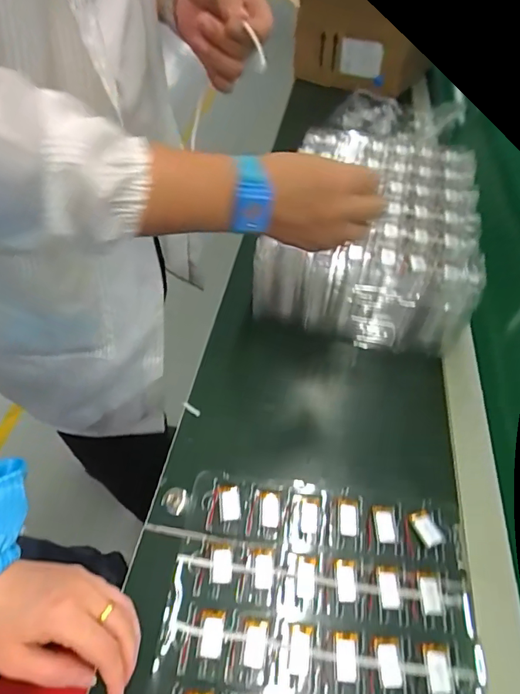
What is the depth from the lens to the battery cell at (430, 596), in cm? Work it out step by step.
Opposite edges: (427, 576), (434, 616)
True size across the line of sight ≈ 3.5 cm
Size in pixels = √((434 - 427)² + (616 - 576)²) = 41 px
Focal length ≈ 450 px
Distance from the camera = focal length × true size / size in pixels = 450 × 3.5 / 41 = 38.4 cm
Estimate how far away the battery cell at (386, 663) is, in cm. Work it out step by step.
Opposite edges: (385, 638), (393, 689)
True size across the line of sight ≈ 4.1 cm
Size in pixels = √((393 - 385)² + (689 - 638)²) = 52 px
Distance from the camera = focal length × true size / size in pixels = 450 × 4.1 / 52 = 35.5 cm
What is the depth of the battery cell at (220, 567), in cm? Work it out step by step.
Opposite edges: (221, 545), (221, 584)
True size across the line of sight ≈ 3.5 cm
Size in pixels = 584 - 545 = 39 px
Distance from the camera = focal length × true size / size in pixels = 450 × 3.5 / 39 = 40.4 cm
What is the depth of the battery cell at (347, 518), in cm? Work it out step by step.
Opposite edges: (347, 499), (348, 537)
True size across the line of sight ≈ 3.6 cm
Size in pixels = √((348 - 347)² + (537 - 499)²) = 38 px
Distance from the camera = focal length × true size / size in pixels = 450 × 3.6 / 38 = 42.6 cm
